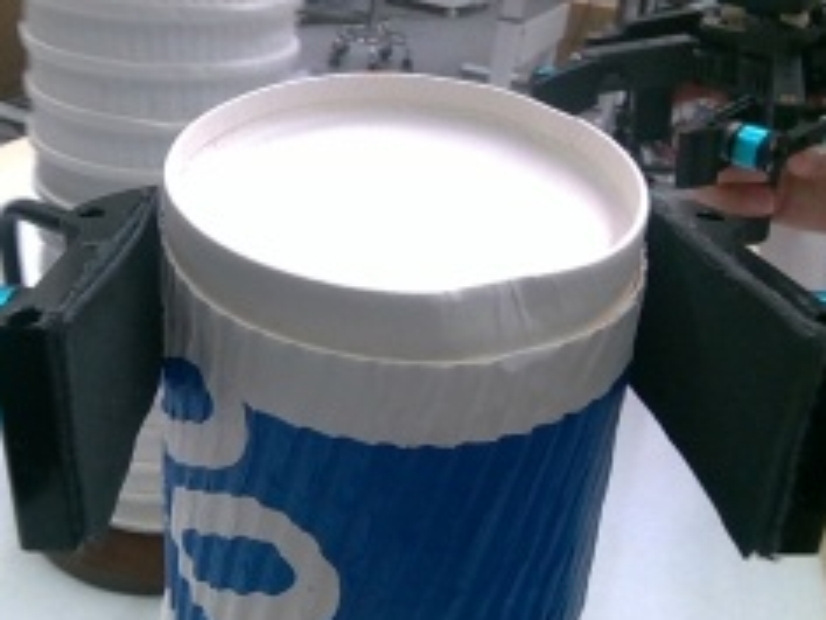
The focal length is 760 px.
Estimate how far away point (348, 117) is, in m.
0.124
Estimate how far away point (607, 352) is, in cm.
8.3
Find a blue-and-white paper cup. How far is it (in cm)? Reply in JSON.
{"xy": [407, 215], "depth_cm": 8.9}
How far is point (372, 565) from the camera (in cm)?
8.1
